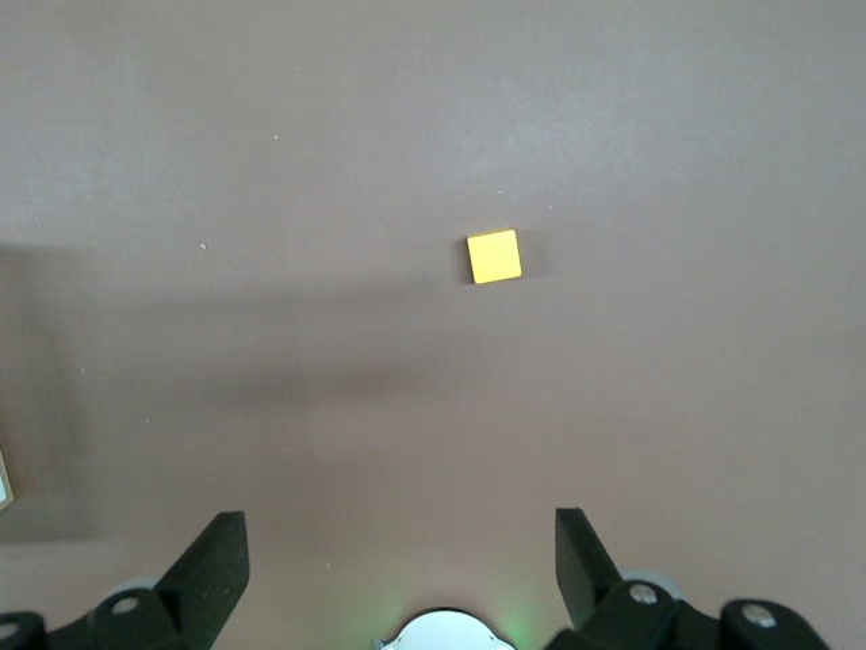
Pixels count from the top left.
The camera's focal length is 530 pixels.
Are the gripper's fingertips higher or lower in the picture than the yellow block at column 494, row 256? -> The gripper's fingertips are lower in the picture.
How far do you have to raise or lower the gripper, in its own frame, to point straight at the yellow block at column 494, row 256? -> Go 8.8 cm up.
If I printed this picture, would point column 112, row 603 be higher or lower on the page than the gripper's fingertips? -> In the picture, point column 112, row 603 appears lower than the gripper's fingertips.
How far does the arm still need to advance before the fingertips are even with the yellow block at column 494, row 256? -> Around 40.0 cm forward.
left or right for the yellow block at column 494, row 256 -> For the yellow block at column 494, row 256, it's right.
